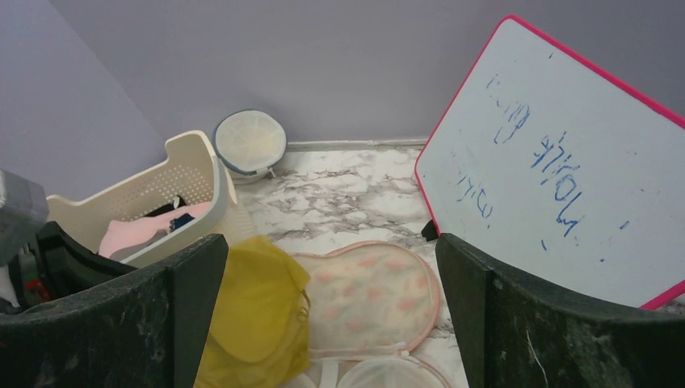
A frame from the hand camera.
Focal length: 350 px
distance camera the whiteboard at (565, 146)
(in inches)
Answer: 14.4 in from the camera.
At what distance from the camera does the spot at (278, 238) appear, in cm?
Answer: It's roughly 67.0 cm from the lens.
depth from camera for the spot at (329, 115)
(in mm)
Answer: 791 mm, roughly.
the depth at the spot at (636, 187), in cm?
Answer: That's 29.2 cm.
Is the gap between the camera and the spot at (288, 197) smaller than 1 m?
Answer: Yes
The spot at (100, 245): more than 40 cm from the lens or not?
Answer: Yes
